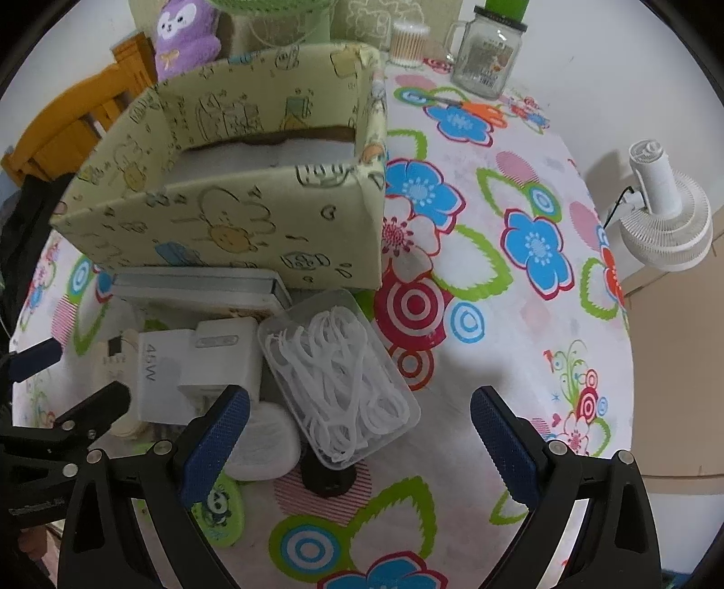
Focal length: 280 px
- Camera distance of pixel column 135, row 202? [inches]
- Maybe 3.3 in.
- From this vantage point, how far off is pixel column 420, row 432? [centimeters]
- The camera is 15.1 cm from pixel column 420, row 432.
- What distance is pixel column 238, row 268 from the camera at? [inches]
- 5.3 in.
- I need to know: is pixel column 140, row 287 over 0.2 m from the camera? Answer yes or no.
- no
